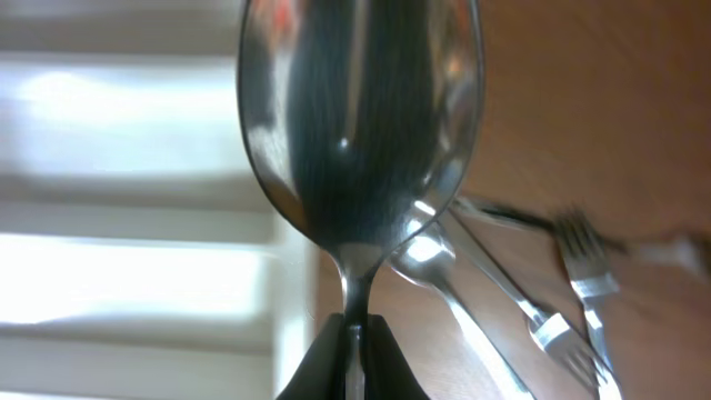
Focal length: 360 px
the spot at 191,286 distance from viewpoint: 25.9 cm
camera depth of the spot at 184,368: 26.4 cm
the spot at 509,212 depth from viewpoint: 24.3 cm
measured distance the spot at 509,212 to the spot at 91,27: 30.6 cm
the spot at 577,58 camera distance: 22.9 cm
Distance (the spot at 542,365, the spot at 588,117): 17.4 cm
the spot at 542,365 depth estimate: 25.4 cm
